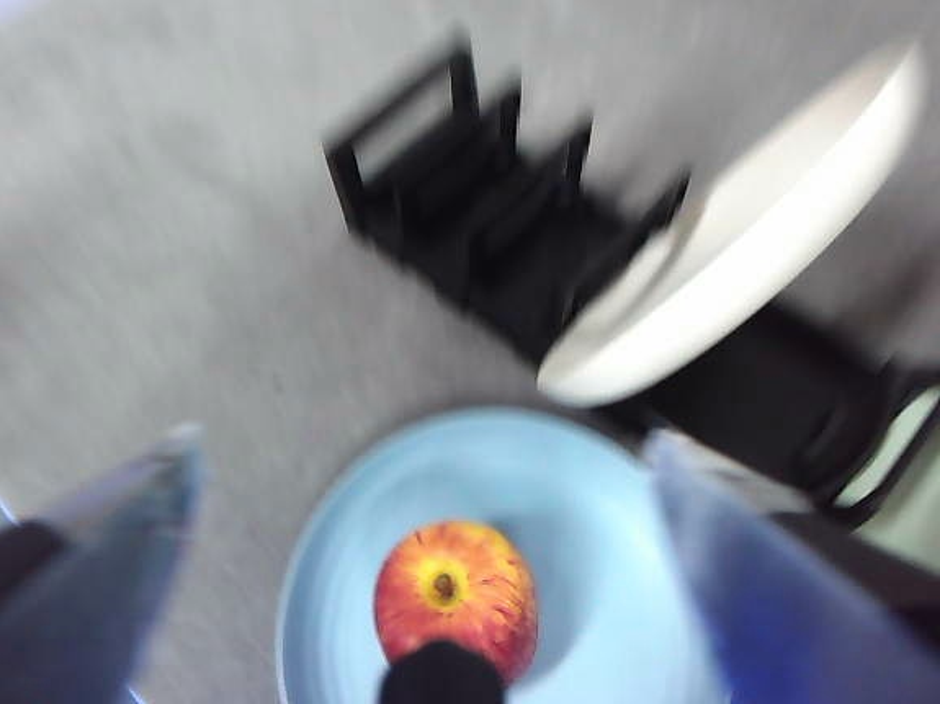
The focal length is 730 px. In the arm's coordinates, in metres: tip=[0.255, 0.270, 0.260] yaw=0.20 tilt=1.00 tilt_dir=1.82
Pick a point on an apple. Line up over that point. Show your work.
Apple: pixel (455, 582)
Spot straight below the gripper: (463, 690)
Error right in the picture ≈ -0.001 m
Error up in the picture ≈ 0.029 m
Picture right, in the arm's axes = (cos(yaw), sin(yaw)) = (cos(0.20), sin(0.20)) = (0.980, 0.199)
Picture up, in the arm's axes = (-sin(yaw), cos(yaw)) = (-0.199, 0.980)
Move = error right × picture right + error up × picture up = -0.001 × (0.980, 0.199) + 0.029 × (-0.199, 0.980) = (-0.007, 0.028) m
Target = tip + move = (0.255, 0.270) + (-0.007, 0.028) = (0.248, 0.298) m
Distance to move = √((-0.007)² + 0.028²) = 0.029 m
Already lined up (within 0.02 m)? 0.029 ≥ 0.02, so no
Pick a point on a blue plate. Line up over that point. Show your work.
Blue plate: pixel (535, 476)
Spot straight below the gripper: (463, 690)
Error right in the picture ≈ 0.040 m
Error up in the picture ≈ 0.098 m
Picture right, in the arm's axes = (cos(yaw), sin(yaw)) = (cos(0.20), sin(0.20)) = (0.980, 0.199)
Picture up, in the arm's axes = (-sin(yaw), cos(yaw)) = (-0.199, 0.980)
Move = error right × picture right + error up × picture up = 0.040 × (0.980, 0.199) + 0.098 × (-0.199, 0.980) = (0.020, 0.104) m
Target = tip + move = (0.255, 0.270) + (0.020, 0.104) = (0.275, 0.374) m
Distance to move = √(0.020² + 0.104²) = 0.106 m
Already lined up (within 0.02 m)? 0.106 ≥ 0.02, so no
